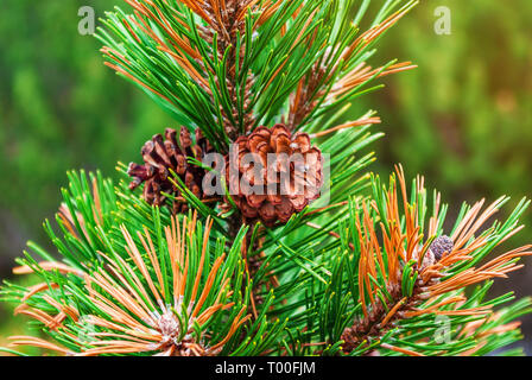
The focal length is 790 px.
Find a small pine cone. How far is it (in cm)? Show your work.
Position in the image: (276, 177)
Edge pixels: (240, 210), (309, 137)
Apparent span = √((309 − 240)² + (210 − 137)²) = 100 px
Physical span ≈ 4.2 cm
Depth = focal length × physical span / apparent span = 790 × 4.2 / 100 = 33.2 cm
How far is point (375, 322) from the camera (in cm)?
33.7
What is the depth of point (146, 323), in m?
0.308
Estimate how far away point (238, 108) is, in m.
0.337
